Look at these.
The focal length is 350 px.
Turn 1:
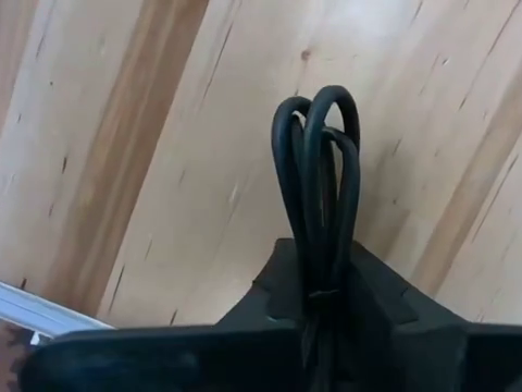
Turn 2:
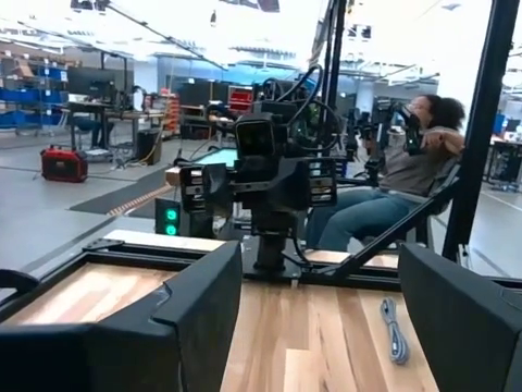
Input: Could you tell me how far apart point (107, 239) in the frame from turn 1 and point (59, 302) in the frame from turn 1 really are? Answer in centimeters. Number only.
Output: 2.6
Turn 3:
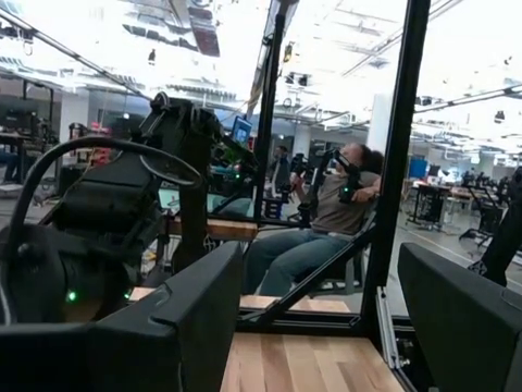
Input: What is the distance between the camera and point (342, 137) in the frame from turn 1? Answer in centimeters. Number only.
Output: 8.7
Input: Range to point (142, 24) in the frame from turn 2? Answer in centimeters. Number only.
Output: 526.4
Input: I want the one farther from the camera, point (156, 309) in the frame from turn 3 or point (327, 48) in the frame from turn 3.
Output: point (327, 48) in the frame from turn 3
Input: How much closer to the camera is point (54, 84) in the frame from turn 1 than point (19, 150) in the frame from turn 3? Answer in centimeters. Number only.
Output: 504.8
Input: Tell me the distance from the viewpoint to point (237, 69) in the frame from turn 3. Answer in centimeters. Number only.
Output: 508.9
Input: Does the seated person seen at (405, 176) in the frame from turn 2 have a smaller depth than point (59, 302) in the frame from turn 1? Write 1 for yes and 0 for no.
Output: 0
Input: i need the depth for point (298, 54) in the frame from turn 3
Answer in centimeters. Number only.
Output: 498.3
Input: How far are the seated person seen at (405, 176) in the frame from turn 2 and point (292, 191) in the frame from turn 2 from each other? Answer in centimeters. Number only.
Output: 147.1
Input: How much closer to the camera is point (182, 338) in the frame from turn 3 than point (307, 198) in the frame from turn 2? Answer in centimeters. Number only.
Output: 34.7
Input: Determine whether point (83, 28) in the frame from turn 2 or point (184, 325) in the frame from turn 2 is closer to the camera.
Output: point (184, 325) in the frame from turn 2
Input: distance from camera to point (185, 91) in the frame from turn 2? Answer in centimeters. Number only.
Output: 544.4
